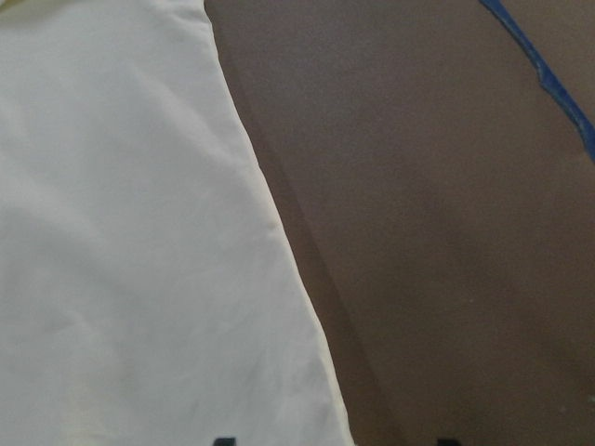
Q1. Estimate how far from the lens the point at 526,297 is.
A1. Depth: 18.8 centimeters.

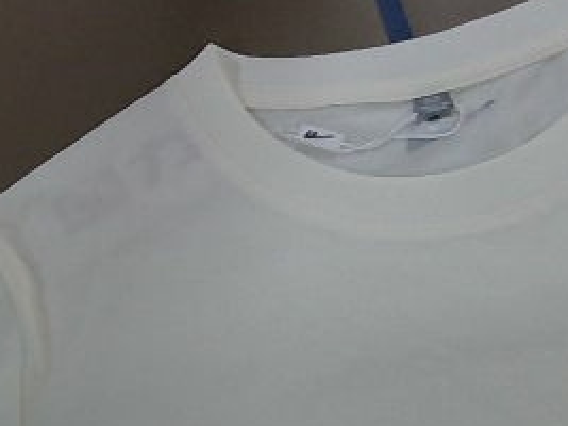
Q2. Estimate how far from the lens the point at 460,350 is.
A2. Depth: 36.8 centimeters.

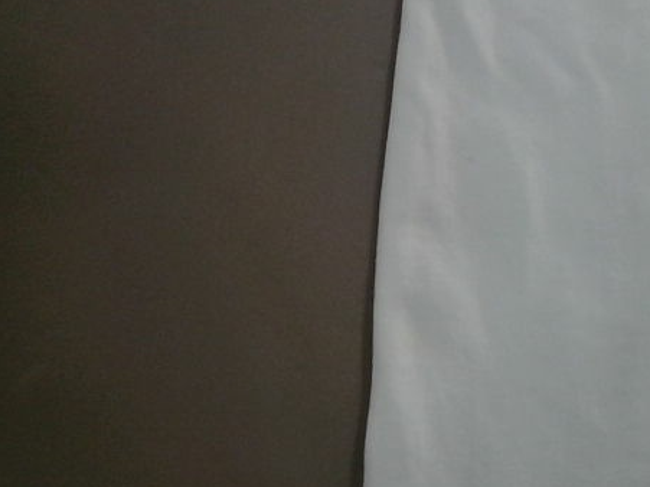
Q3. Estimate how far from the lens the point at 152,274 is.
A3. Depth: 17.8 centimeters.

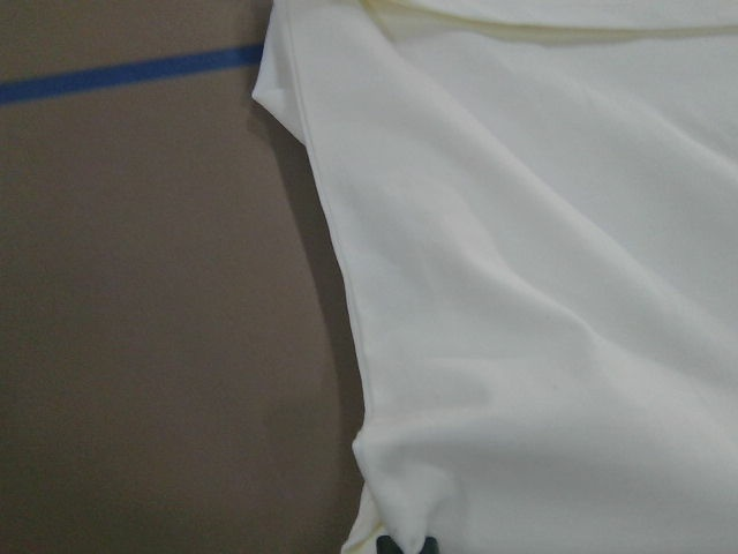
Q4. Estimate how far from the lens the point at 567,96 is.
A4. Depth: 24.1 centimeters.

